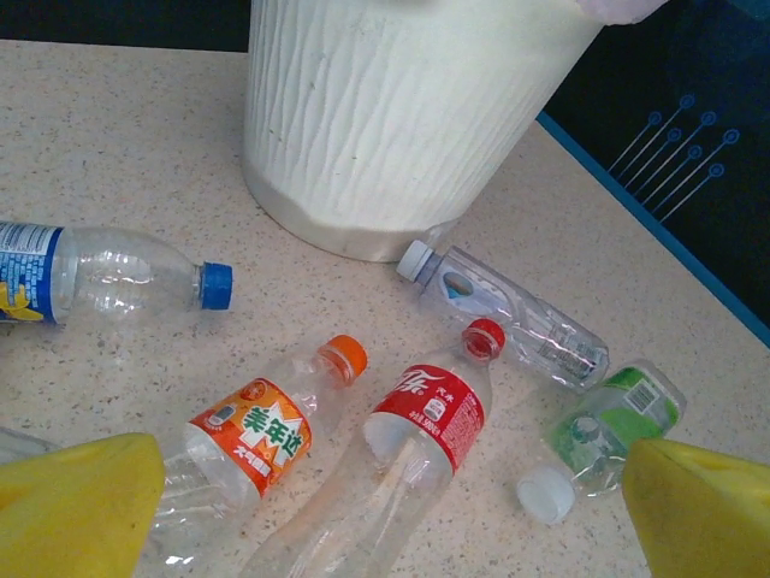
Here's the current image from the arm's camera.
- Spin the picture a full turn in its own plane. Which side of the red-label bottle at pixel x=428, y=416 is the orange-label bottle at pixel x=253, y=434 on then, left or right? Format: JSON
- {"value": "left"}
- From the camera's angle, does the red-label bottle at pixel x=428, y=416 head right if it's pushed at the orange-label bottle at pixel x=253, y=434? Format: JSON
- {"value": "no"}
